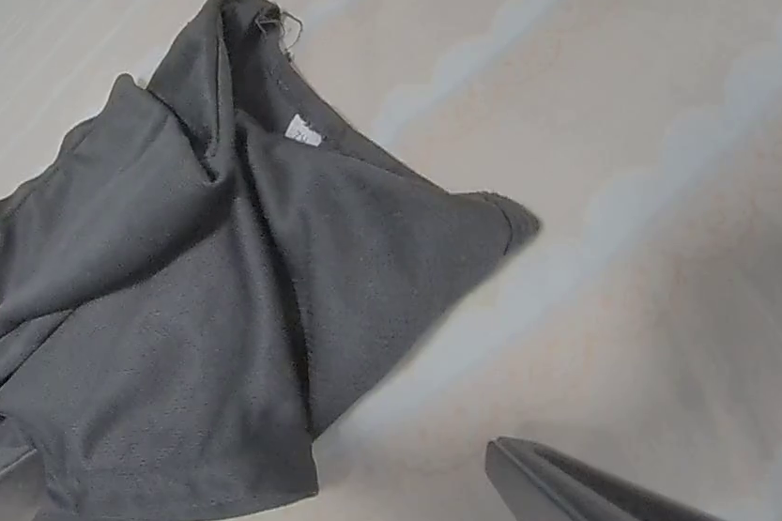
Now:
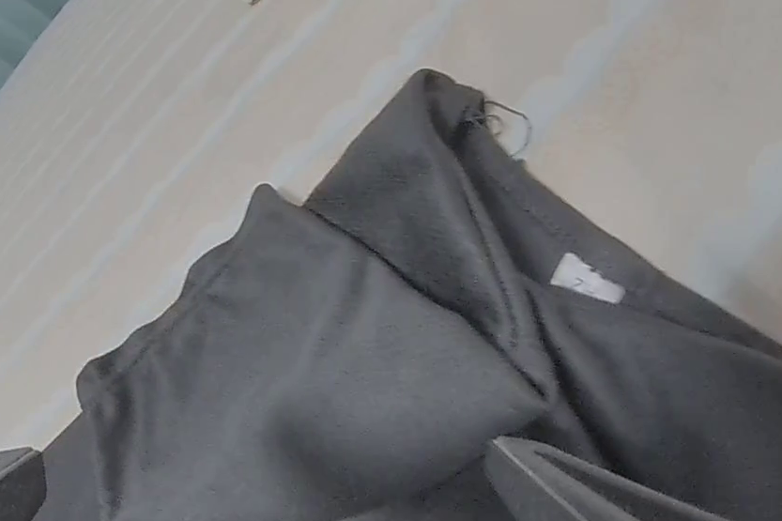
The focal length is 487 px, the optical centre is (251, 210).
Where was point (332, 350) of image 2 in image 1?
[127, 173]
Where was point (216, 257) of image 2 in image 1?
[83, 128]
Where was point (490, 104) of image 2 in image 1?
[282, 14]
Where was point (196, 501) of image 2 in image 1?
[41, 293]
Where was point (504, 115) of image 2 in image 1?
[289, 22]
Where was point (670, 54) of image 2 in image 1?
out of view
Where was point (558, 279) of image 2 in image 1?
[287, 132]
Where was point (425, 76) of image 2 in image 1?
out of view
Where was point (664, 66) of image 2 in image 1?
out of view
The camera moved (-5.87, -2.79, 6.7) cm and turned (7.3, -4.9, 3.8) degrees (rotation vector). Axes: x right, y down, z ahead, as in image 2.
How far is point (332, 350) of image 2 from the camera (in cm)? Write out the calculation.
Same point in image 1: (127, 173)
Lens distortion: small
Without the rotation = (127, 173) rotated by (-7.3, 4.9, -3.8) degrees = (170, 242)
Parallax in x = 170 - 332 = -162 px
Pixels from centre = 170 - 251 = -81 px
Depth = (focal length × move right - pixels from centre × move ahead) / parallax = (487 × (-5.87) - (-81) × 6.7) / (-162) = (-2858.69 - (-542.7)) / (-162) = -2315.99 / (-162) = 14.3 cm
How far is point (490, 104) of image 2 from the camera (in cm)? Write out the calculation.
Same point in image 1: (282, 14)
Lens distortion: too large to triangulate
Depth ≈ 16.7 cm
